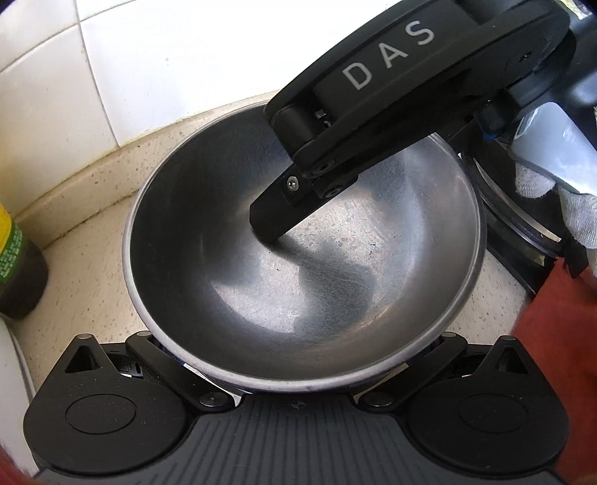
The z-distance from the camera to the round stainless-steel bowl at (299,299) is 11 cm.
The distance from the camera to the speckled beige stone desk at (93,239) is 19 cm.
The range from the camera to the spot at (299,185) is 9 cm.
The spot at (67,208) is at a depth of 18 cm.
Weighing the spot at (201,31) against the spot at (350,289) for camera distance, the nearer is the spot at (350,289).
